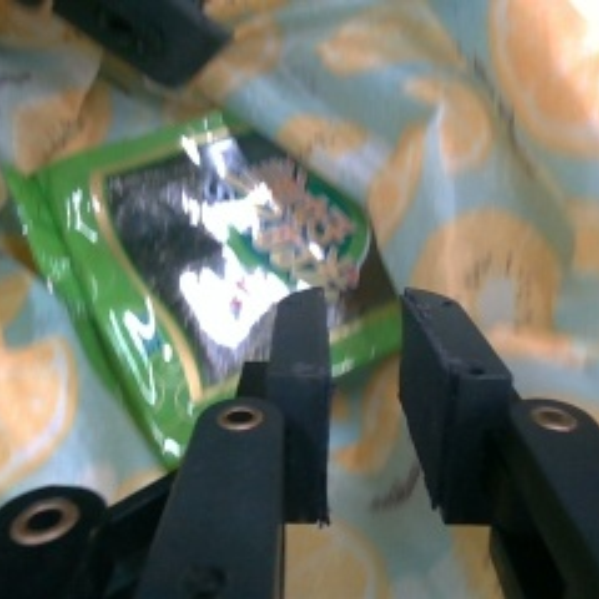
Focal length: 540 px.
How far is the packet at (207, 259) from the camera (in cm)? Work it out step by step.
Physical span: about 9.5 cm
Endpoints: (78, 326), (337, 192)
Span in the image = sqrt((337 - 78)^2 + (326 - 192)^2) = 292 px
Distance = focal length * physical span / span in the image = 540 * 9.5 / 292 = 17.6 cm
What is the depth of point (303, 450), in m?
0.072
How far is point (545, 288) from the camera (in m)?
0.166
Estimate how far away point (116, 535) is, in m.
0.061
